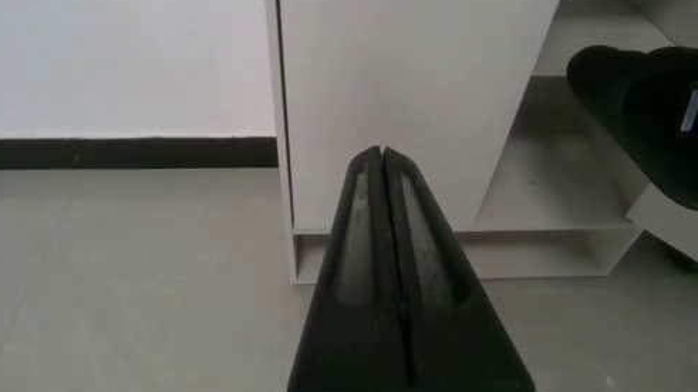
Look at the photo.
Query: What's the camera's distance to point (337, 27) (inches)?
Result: In this image, the depth of point (337, 27) is roughly 14.0 inches.
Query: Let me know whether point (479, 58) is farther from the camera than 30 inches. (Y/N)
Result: N
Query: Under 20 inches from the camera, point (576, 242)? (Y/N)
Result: N
